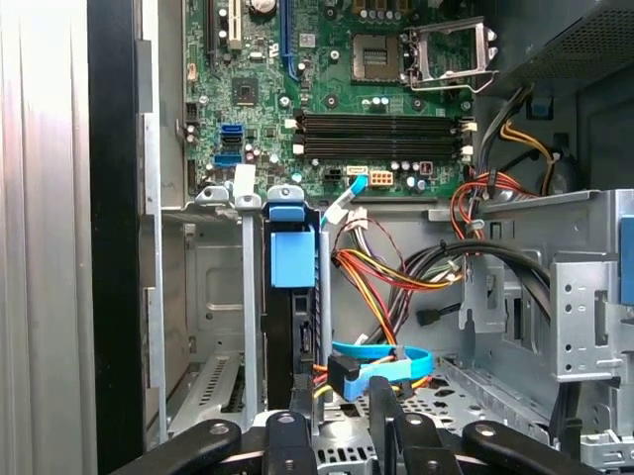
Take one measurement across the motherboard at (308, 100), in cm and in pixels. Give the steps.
Actual size ~ 24.0 cm
Opposite edges: (185, 100), (471, 100)
Size in the image = 471 - 185 = 286 px
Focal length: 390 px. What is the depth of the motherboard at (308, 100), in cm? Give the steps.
Distance = focal length * actual size / size in the image = 390 * 24.0 / 286 = 32.7 cm
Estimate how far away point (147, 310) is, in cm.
16.9
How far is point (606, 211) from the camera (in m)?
0.202
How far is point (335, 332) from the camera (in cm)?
33.9
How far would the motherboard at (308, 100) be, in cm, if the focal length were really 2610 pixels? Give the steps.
Distance = focal length * actual size / size in the image = 2610 * 24.0 / 286 = 219.0 cm
